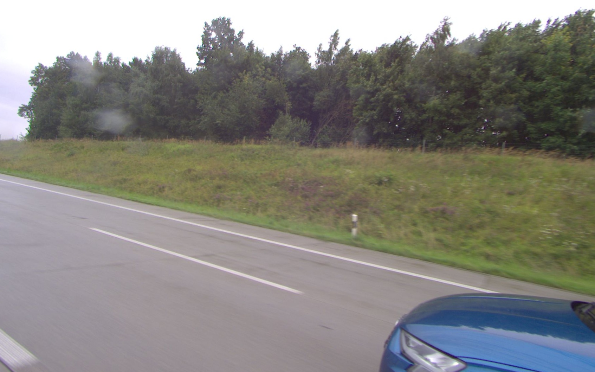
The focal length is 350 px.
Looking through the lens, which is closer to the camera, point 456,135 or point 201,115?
point 456,135

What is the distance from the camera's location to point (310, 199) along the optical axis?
64.5 ft

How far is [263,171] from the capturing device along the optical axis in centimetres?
2457

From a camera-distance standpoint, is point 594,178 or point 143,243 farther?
point 594,178

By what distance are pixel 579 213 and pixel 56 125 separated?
236 feet

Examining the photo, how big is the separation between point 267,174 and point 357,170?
611cm

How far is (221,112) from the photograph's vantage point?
144 feet

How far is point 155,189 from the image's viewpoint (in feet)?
79.1

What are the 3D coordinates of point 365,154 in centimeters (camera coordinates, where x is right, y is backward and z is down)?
(491, -2504, -218)

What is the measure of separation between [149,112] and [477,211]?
46029mm

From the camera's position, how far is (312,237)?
506 inches

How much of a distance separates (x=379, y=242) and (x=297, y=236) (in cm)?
297

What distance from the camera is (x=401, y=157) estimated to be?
24200mm

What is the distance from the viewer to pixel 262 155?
91.9 ft

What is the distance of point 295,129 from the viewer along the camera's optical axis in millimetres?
43803

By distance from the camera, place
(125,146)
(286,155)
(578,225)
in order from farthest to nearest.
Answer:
1. (125,146)
2. (286,155)
3. (578,225)

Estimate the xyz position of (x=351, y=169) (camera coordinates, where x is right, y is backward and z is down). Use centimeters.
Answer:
(355, -2289, -103)

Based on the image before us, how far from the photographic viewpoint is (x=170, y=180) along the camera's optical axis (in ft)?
84.8

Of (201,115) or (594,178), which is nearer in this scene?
(594,178)

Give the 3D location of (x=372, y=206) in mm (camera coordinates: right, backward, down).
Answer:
(3738, -17295, 1003)

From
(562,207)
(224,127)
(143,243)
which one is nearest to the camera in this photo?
(143,243)

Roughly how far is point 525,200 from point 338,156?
12.0 meters

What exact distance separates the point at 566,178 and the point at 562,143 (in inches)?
496
